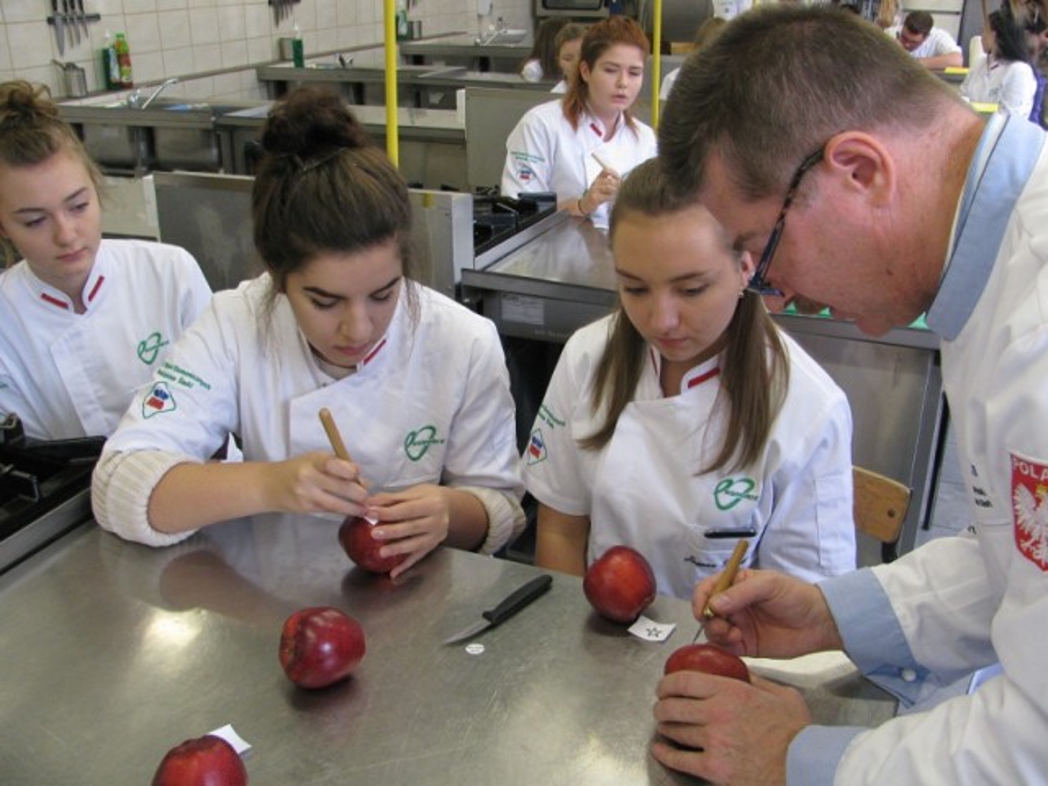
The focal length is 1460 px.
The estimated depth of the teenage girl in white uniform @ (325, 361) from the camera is 179 cm.
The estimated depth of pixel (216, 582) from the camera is 152 cm.
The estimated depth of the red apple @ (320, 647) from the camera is 133 cm.
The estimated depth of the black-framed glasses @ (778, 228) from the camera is 125 cm.
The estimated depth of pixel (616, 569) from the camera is 142 cm.
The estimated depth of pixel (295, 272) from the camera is 168 cm.
